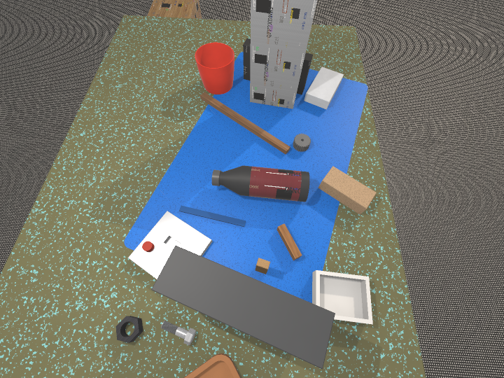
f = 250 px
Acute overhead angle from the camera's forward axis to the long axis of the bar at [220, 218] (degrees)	78°
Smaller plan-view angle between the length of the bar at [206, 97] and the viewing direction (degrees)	53°
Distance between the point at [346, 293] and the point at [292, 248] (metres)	0.11 m
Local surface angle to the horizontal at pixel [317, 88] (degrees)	0°
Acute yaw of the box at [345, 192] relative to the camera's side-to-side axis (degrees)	38°
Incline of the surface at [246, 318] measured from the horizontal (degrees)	0°
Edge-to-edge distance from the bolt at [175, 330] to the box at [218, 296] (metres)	0.03 m
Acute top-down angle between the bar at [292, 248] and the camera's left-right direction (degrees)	64°
